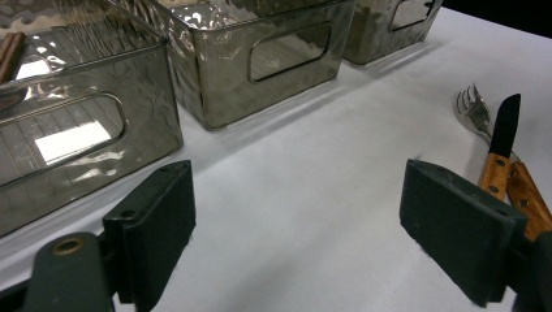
How far into the scene is the point at (238, 183), counting from the camera?

18.1 centimeters

What's the distance from my viewpoint to the point at (14, 242)?

14.3 centimeters

Which lies at a shorter distance from the camera: the point at (268, 260) or the point at (531, 128)?

The point at (268, 260)

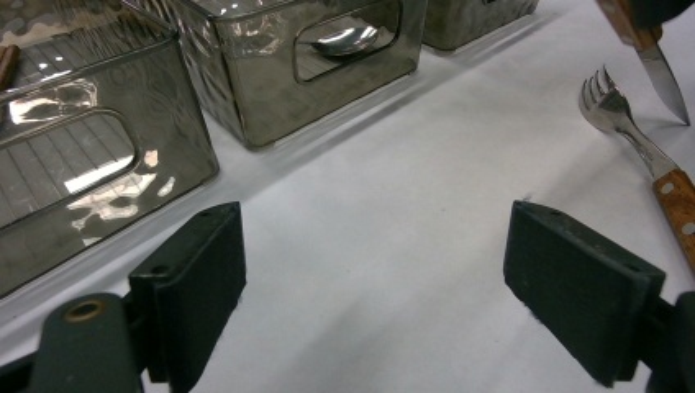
How far into the scene is the point at (543, 162), counting from the camera?

20.3 centimeters

What's the distance from my viewpoint to the point at (618, 53)?

29.5 centimeters

Which lies at a shorter distance from the camera: the point at (517, 233) or the point at (168, 103)?

The point at (517, 233)

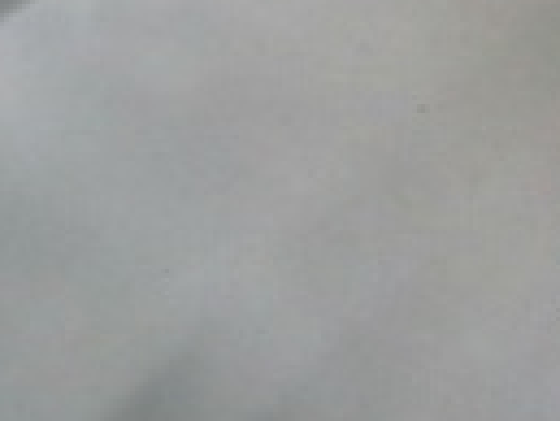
How far into the scene is the point at (197, 154), counting from the camera?

17.1 centimeters

What's the distance from my viewpoint to the point at (54, 171)?

16.6 centimeters

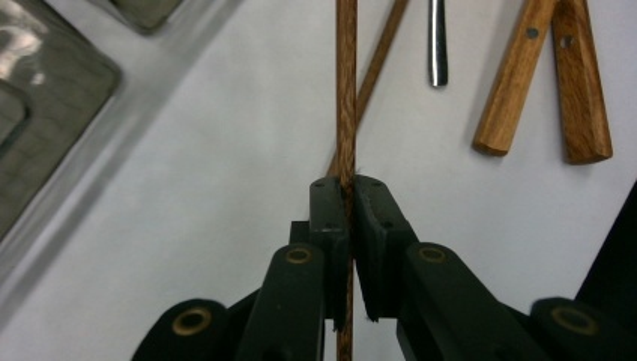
How far into the scene is the point at (108, 175), counting from the camera?

15.7 centimeters

What's the distance from my viewpoint to the point at (553, 230)?

15.6 centimeters

